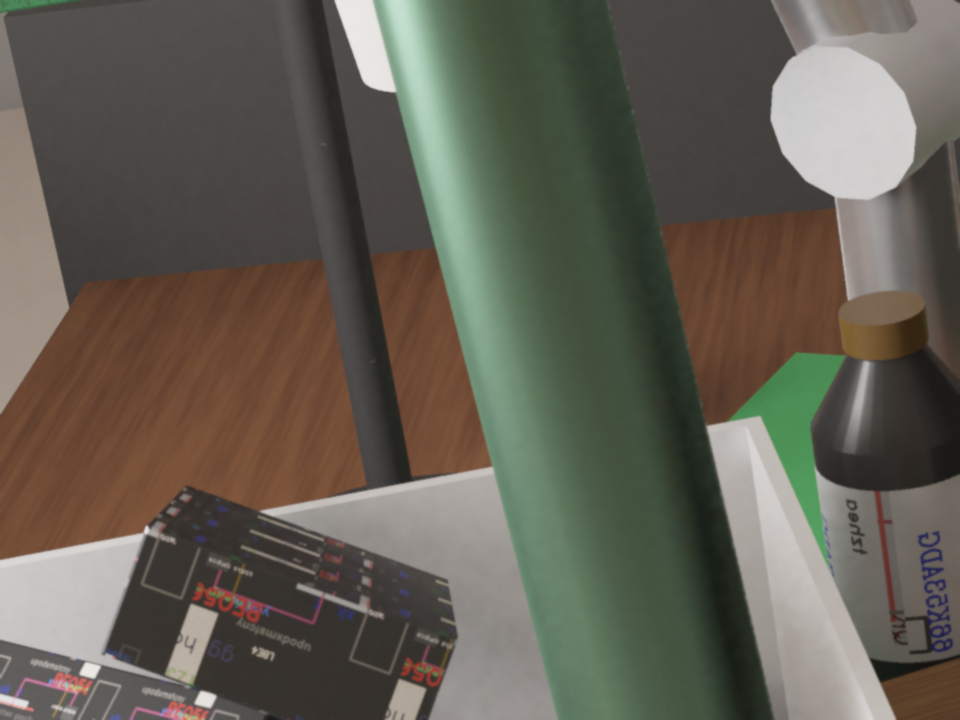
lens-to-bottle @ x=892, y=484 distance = 1166mm.
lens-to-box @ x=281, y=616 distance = 940mm.
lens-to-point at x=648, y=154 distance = 1655mm.
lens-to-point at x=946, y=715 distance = 1143mm.
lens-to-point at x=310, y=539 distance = 1086mm.
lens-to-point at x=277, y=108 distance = 1674mm.
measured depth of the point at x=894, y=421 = 1163mm.
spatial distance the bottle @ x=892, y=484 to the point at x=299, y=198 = 587mm.
